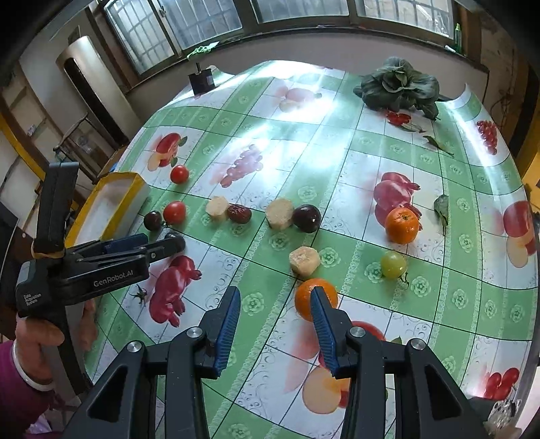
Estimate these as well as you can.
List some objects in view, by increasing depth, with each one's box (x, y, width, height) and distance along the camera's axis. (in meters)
- green tomato: [380, 251, 27, 28], 0.159 m
- orange fruit: [295, 278, 43, 44], 0.159 m
- orange fruit: [385, 208, 35, 36], 0.164 m
- beige root vegetable piece: [289, 246, 32, 31], 0.181 m
- green leafy vegetable: [434, 194, 15, 41], 0.186 m
- dark purple fruit: [292, 204, 29, 29], 0.197 m
- beige root vegetable piece: [266, 198, 28, 32], 0.214 m
- beige root vegetable piece: [206, 196, 23, 25], 0.242 m
- red cherry tomato: [163, 201, 23, 24], 0.247 m
- dark purple fruit: [143, 211, 19, 20], 0.260 m
- red cherry tomato: [170, 165, 19, 19], 0.292 m
- black plant pot: [189, 63, 26, 32], 0.378 m

